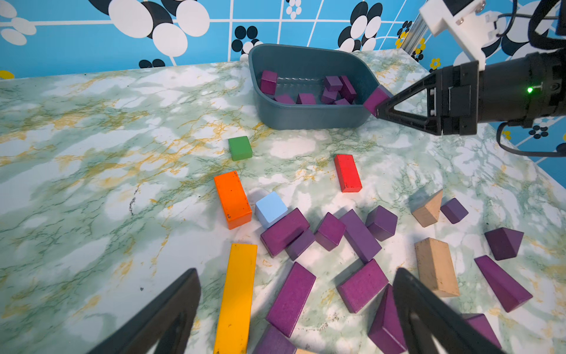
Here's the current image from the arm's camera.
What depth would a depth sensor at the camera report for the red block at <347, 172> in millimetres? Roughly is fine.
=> 319
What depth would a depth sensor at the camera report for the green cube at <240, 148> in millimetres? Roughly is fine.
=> 301
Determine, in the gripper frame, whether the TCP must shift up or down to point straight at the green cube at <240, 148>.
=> down
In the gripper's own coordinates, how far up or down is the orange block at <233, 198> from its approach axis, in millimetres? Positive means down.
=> 53
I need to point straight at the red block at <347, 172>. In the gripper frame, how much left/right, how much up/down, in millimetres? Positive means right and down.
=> 88, 65
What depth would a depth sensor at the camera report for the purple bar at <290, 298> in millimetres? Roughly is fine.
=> 211
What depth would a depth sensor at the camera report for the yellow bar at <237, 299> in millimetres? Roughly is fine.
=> 200
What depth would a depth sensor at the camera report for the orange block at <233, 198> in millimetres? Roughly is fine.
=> 239
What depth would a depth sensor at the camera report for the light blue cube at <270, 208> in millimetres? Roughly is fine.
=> 243
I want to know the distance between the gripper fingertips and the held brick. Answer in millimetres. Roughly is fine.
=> 242
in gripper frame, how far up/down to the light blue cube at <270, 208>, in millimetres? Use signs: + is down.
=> 66
